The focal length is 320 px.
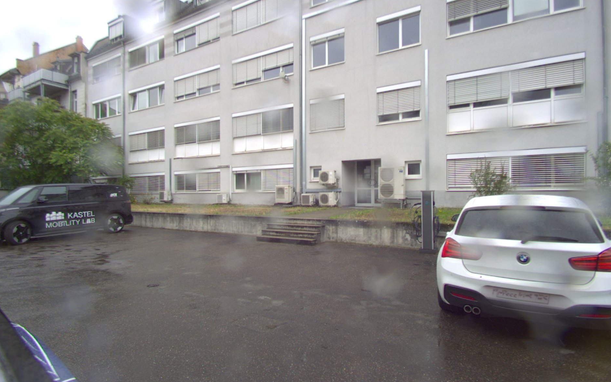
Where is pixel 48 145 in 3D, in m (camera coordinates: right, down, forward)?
(-16.13, -2.79, 20.07)

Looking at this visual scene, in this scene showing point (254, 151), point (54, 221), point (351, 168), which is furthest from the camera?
point (254, 151)

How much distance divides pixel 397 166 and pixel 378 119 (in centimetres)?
228

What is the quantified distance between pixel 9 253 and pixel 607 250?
11.8m

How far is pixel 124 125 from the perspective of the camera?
2437 centimetres

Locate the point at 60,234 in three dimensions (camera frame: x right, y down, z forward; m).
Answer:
(-8.30, 1.42, 10.85)

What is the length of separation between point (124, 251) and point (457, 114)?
12.6 meters

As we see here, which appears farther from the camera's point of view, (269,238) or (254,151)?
(254,151)

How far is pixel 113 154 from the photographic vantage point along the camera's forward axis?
21309 millimetres

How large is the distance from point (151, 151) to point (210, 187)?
21.1ft

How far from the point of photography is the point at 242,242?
32.5 feet

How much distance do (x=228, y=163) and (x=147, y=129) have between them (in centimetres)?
839

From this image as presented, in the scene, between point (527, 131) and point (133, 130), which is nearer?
point (527, 131)

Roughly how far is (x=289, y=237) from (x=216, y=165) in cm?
1140

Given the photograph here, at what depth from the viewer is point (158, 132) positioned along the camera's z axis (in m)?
22.6

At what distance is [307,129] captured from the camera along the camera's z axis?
16.2 meters

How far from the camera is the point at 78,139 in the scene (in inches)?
855

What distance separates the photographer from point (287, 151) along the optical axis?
16867mm

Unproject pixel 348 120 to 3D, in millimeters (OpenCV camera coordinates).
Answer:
(1986, -3178, 15169)

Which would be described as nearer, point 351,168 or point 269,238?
point 269,238

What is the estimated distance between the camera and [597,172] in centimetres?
1074

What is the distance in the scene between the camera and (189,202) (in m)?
20.7

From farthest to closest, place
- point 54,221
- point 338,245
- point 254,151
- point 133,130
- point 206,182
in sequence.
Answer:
point 133,130
point 206,182
point 254,151
point 54,221
point 338,245
